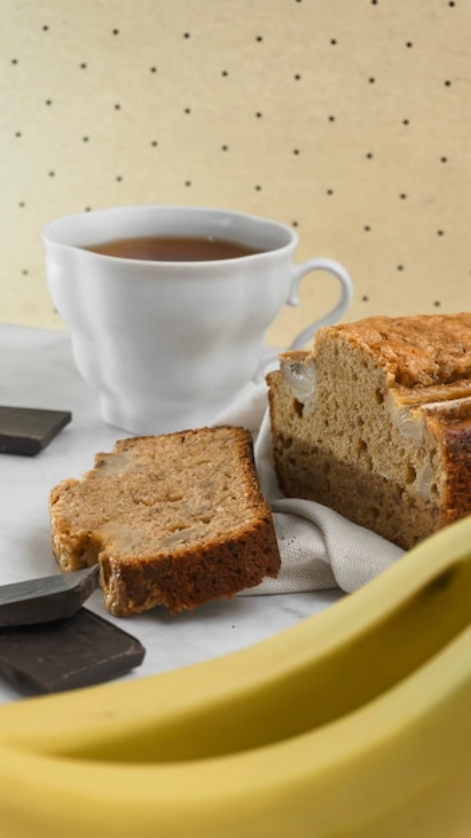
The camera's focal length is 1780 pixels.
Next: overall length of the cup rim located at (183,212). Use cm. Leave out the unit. 9.6
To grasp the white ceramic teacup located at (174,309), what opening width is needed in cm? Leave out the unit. 10.4
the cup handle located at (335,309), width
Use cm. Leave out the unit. 2.3
